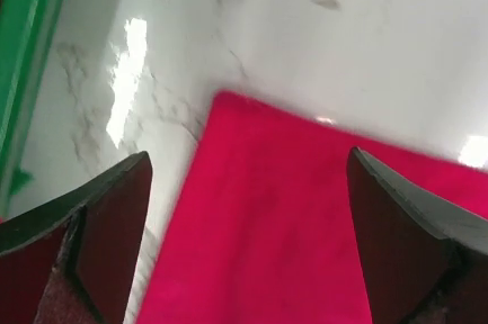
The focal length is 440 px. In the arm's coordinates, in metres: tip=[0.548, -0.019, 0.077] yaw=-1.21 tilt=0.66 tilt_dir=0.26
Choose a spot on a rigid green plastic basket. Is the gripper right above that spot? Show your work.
Rigid green plastic basket: at (33, 50)
Going straight down, the gripper lands at: (239, 122)
Offset right in the image ≈ -0.062 m
Offset up in the image ≈ 0.039 m
Image right, in the arm's axes = (cos(yaw), sin(yaw)) = (cos(-1.21), sin(-1.21)) = (0.353, -0.936)
Image up, in the arm's axes = (-sin(yaw), cos(yaw)) = (0.936, 0.353)
Move = offset right * image right + offset up * image up = -0.062 * (0.353, -0.936) + 0.039 * (0.936, 0.353) = (0.015, 0.072) m
New position = tip + move = (0.548, -0.019) + (0.015, 0.072) = (0.563, 0.053) m
Length of the move = sqrt(0.015^2 + 0.072^2) = 0.074 m
Lined up (within 0.02 m)? 0.074 >= 0.02, so no
